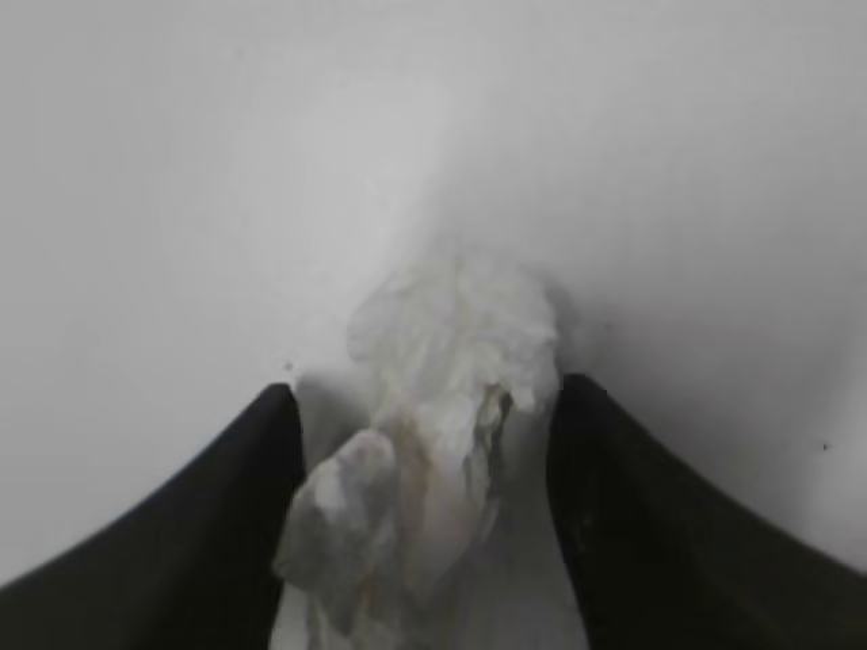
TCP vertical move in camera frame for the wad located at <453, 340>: up
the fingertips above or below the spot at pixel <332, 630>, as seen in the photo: above
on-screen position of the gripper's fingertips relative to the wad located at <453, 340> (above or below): below
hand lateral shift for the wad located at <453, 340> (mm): 4 to the right
